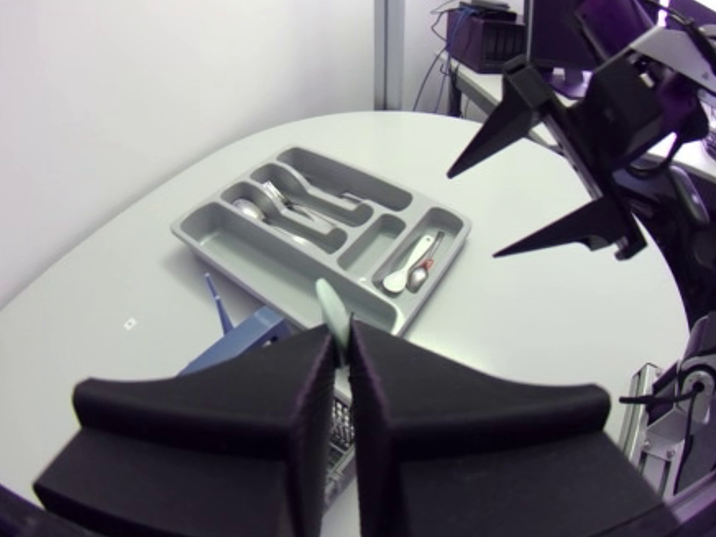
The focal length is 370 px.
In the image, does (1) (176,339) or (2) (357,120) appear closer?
(1) (176,339)

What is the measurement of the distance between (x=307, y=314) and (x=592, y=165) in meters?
0.362

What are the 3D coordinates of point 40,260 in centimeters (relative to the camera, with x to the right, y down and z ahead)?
(-58.5, 0.3, 50.3)

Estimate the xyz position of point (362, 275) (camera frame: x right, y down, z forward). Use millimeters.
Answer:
(6, 9, 496)

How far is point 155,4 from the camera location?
18.67 inches

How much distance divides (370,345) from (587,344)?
0.455m

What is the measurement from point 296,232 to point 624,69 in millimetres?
486

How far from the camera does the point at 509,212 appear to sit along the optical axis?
1.960ft

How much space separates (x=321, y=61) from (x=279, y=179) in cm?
53.1

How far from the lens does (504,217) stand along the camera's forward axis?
59.0cm

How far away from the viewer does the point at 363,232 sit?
50.3cm

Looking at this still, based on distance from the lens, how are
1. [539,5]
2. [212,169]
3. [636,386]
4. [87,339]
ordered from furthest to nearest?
[539,5]
[212,169]
[87,339]
[636,386]

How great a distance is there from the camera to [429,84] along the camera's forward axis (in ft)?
4.561

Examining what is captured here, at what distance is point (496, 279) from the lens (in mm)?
499

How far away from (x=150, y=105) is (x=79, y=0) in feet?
0.868

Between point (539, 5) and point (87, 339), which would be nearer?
point (87, 339)

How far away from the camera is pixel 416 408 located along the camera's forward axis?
0.152ft

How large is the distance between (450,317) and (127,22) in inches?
28.08

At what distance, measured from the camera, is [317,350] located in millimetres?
82

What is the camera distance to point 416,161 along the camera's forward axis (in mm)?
709

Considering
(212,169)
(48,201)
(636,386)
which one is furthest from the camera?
(212,169)

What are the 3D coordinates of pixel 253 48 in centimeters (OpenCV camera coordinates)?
(-23.9, -50.3, 72.4)

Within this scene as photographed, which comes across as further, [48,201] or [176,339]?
[48,201]
